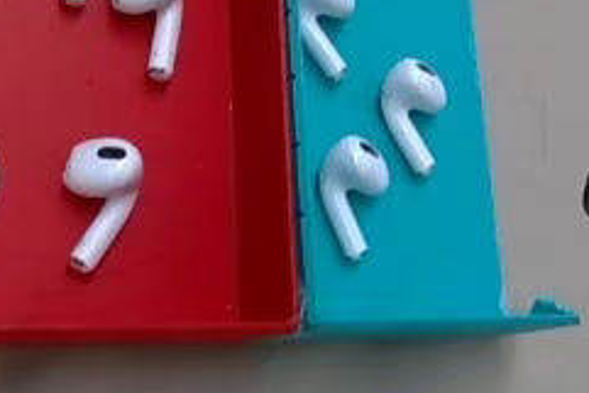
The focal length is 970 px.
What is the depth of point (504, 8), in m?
0.285
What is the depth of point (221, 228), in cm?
23.2
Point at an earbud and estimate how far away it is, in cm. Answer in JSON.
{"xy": [353, 167], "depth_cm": 24.1}
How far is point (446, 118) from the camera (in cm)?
26.5
